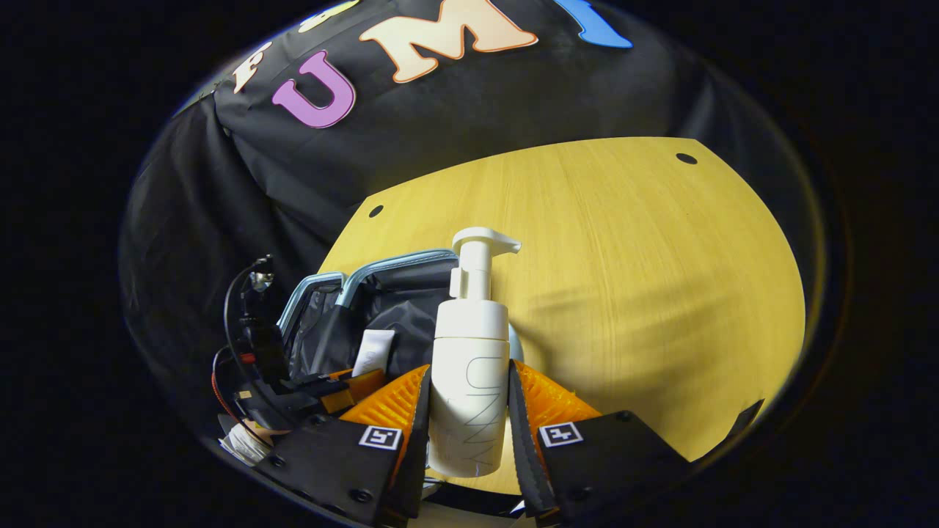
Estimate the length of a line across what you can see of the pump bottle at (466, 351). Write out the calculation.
Physical size: about 4.3 cm
Endpoints: (433, 349), (509, 355)
Size in the image = sqrt((509 - 433)^2 + (355 - 349)^2) = 76 px
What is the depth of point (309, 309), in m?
0.46
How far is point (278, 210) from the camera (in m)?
0.71
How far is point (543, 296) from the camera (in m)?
0.30
